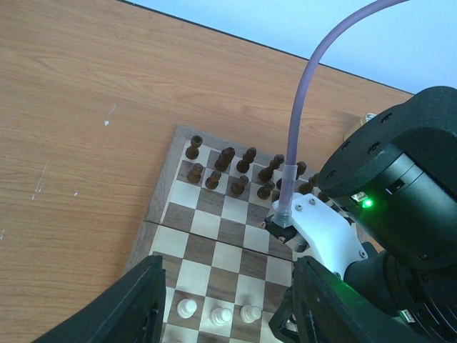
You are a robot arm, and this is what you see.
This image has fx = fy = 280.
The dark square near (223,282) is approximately 3cm in width.
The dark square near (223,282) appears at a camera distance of 28cm.
